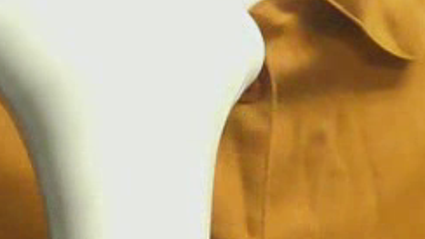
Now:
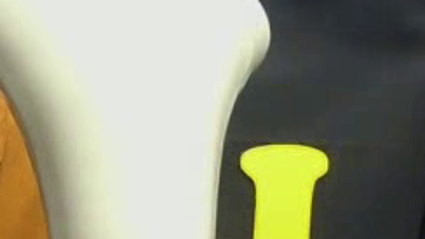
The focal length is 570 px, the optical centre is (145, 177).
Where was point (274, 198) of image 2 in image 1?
out of view
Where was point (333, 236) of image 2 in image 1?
out of view
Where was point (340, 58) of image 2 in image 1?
out of view
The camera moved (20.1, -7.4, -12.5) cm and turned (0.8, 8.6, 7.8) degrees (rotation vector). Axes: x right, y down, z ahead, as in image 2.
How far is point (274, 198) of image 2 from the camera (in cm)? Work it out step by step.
Match in image 1: out of view, so can't triangulate
Depth ≈ 92.6 cm
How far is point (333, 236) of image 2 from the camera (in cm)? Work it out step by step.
Match in image 1: out of view, so can't triangulate
Depth ≈ 96.8 cm
